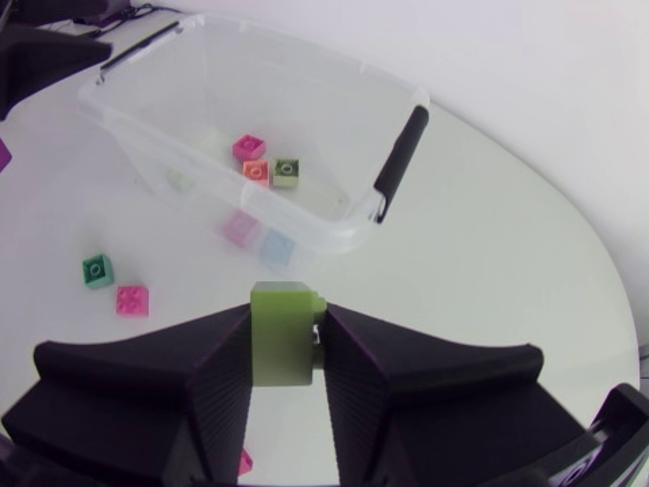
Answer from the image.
Checking: how far is the black handle at (398, 149) from my camera right now? Answer: 194 millimeters
Is it the case that the lime brick at (283, 334) lies farther from the camera than the point at (498, 254)? Answer: No
Find the depth of the point at (230, 94). Answer: 340 millimeters
Which one is closer up, the point at (487, 62) or the point at (137, 198)? Answer: The point at (137, 198)
Calculate the distance from the black handle at (398, 149) to the lime brick at (283, 334). Answer: 149 millimeters
Can you tell me whether the point at (350, 181) or the point at (275, 221) is closer to the camera? Answer: The point at (275, 221)
I want to know how far the point at (515, 305) is from the camera. Answer: 368 millimeters
What's the straight distance from the point at (230, 94) over to the point at (487, 62)? Answer: 428 millimeters
